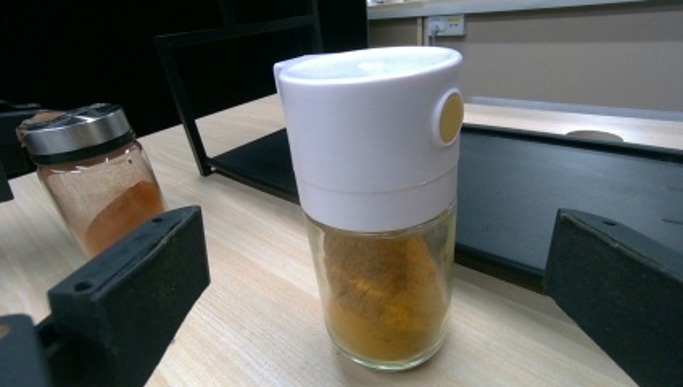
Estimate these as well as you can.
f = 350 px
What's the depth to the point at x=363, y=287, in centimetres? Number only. 12.9
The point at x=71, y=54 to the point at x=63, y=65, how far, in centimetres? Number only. 3.9
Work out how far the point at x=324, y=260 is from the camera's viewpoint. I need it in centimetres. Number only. 13.1
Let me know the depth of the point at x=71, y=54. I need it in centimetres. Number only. 95.0
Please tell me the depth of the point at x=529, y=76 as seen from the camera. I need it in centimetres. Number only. 147.1
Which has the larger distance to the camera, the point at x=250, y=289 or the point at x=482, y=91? point at x=482, y=91
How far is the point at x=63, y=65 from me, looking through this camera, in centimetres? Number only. 94.0
